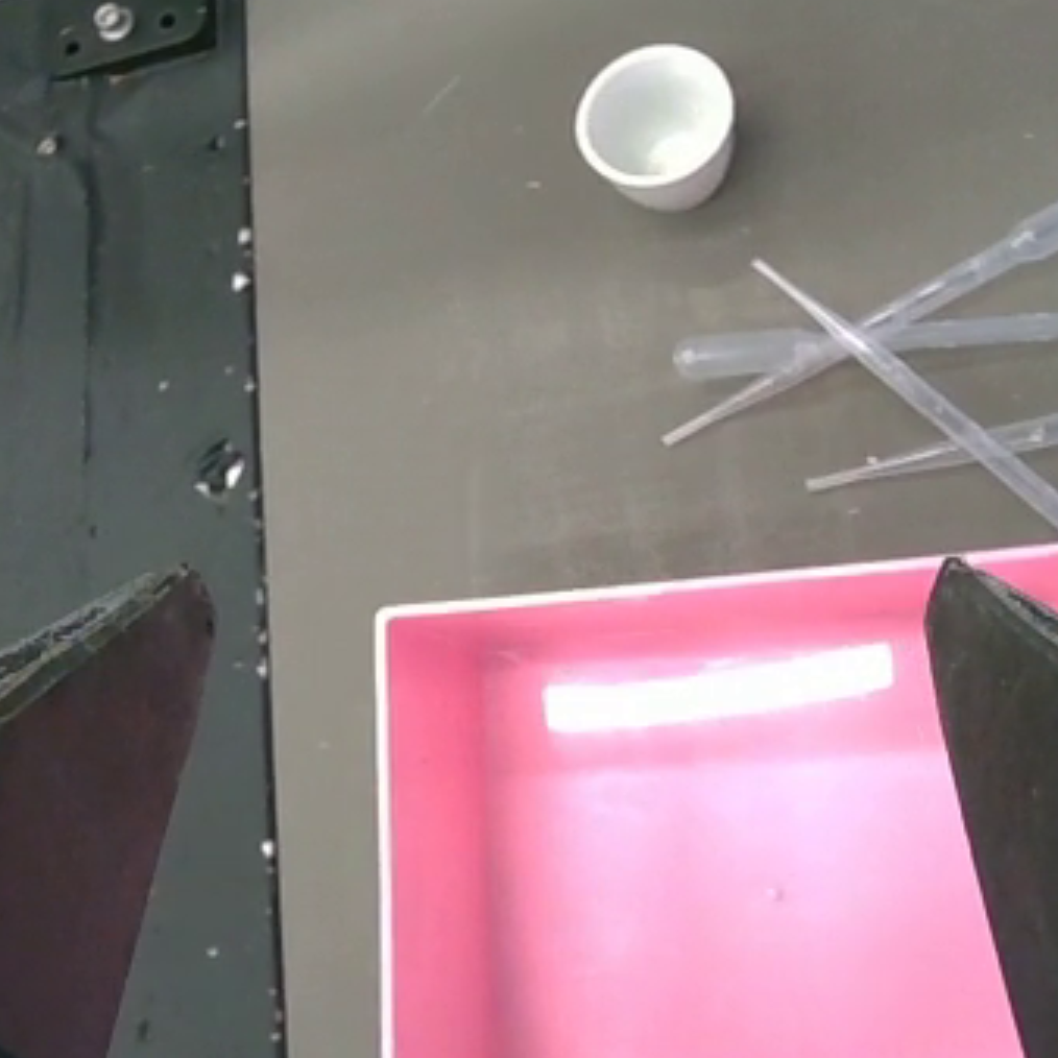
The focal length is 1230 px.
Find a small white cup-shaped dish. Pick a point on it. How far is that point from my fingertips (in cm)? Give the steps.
Where the fingertips would meet: pixel (566, 603), depth ~ 14.9 cm
Small white cup-shaped dish: pixel (655, 114), depth ~ 37.4 cm
Forward = object depth - fingertip depth = 37.4 - 14.9 = 22.5 cm
Right of the fingertips ~ 2.1 cm
Down from the fingertips ~ -11.8 cm
Distance = sqrt(forward**2 + right**2 + down**2) = sqrt(22.5**2 + 2.1**2 + (-11.8)**2) = 25.5 cm
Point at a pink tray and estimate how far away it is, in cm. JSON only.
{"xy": [693, 950], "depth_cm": 32.5}
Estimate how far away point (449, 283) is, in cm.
40.1
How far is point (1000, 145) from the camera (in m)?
0.37
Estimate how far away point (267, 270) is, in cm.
42.0
